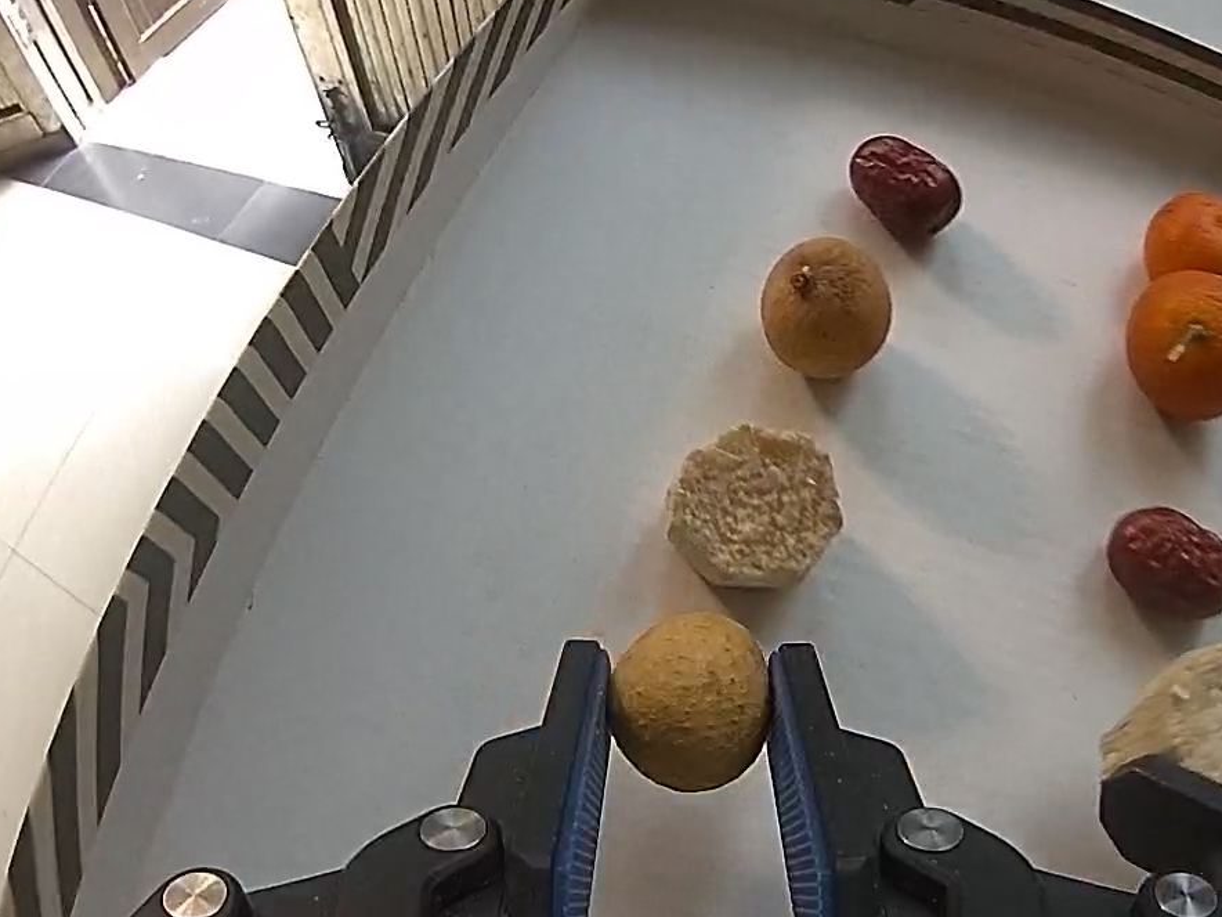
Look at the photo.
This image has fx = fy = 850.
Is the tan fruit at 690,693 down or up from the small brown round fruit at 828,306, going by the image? Down
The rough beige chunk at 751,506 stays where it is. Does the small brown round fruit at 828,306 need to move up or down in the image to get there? Down
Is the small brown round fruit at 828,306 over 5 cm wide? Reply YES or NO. NO
